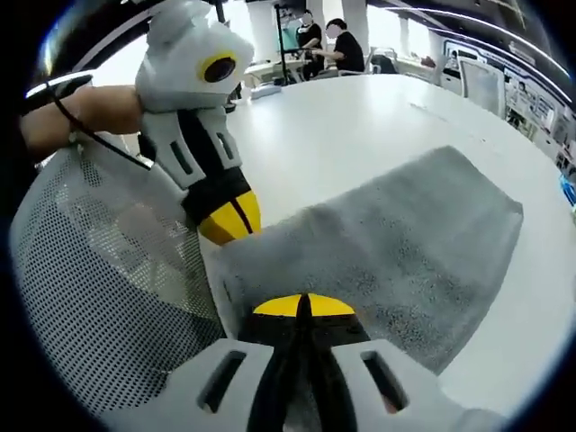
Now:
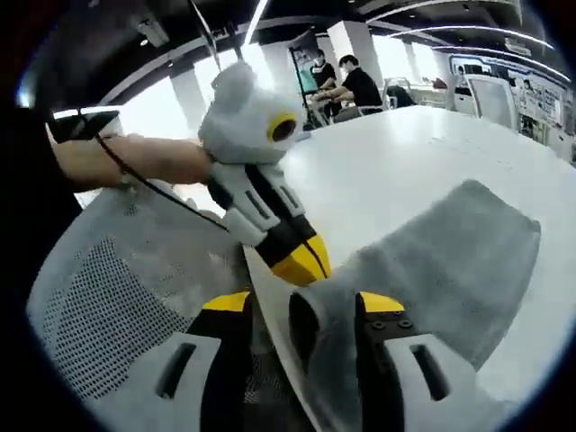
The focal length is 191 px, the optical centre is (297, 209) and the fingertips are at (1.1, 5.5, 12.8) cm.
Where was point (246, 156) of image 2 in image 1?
[175, 101]
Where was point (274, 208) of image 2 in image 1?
[203, 160]
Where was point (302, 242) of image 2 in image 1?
[230, 199]
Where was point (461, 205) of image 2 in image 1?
[435, 169]
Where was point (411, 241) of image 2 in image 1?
[374, 200]
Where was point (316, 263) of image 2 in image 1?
[241, 222]
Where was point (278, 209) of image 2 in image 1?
[209, 161]
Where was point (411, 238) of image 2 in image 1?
[375, 196]
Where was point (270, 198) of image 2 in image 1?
[201, 149]
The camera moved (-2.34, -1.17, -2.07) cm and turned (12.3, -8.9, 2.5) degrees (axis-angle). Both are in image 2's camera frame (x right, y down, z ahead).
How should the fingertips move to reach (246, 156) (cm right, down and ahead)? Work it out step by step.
Same point in image 1: (175, 101)
Lens distortion: too large to triangulate
Estimated depth ≈ 13.6 cm
Right of the camera ≈ -3.9 cm
Down from the camera ≈ -4.0 cm
Offset = (right, down, depth) − fingertips = (-3.9, -4.0, 13.6) − (1.1, 5.5, 12.8) = (-5.0, -9.5, 0.8) cm
Between the fingers? no
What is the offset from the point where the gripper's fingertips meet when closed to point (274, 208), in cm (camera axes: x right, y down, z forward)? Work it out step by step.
Same point in image 1: (203, 160)
Lens distortion: too large to triangulate
Estimated depth ≈ 16.5 cm
Right of the camera = (x − centre x) × depth / focal length = (274 − 297) × 16.5 / 191 = -2.0 cm
Down from the camera = (y − centre y) × depth / focal length = (208 − 209) × 16.5 / 191 = -0.1 cm
Offset = (right, down, depth) − fingertips = (-2.0, -0.1, 16.5) − (1.1, 5.5, 12.8) = (-3.1, -5.6, 3.7) cm
Between the fingers? no
